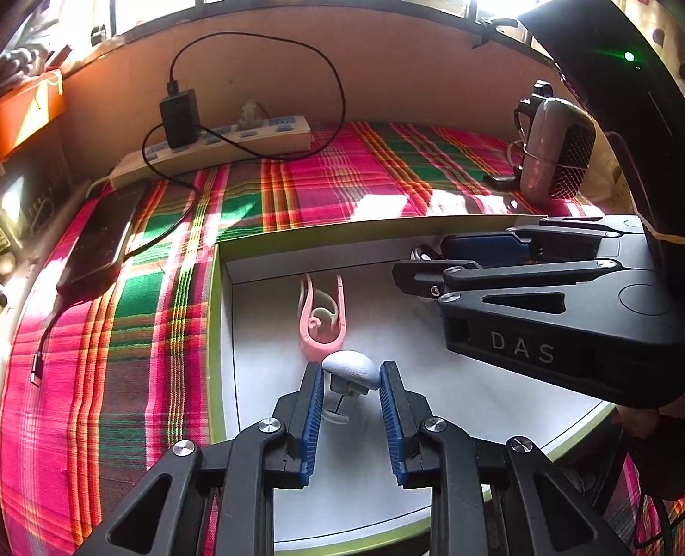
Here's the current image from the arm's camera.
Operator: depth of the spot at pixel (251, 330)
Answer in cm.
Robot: 14.4 centimetres
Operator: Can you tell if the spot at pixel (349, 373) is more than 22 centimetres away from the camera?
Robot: No
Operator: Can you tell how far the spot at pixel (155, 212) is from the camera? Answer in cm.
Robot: 22.4 centimetres
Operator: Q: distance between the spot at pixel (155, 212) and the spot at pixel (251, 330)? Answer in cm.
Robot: 17.7 centimetres
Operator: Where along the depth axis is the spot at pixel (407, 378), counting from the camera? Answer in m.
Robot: 0.131 metres
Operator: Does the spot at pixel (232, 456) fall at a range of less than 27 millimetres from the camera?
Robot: No
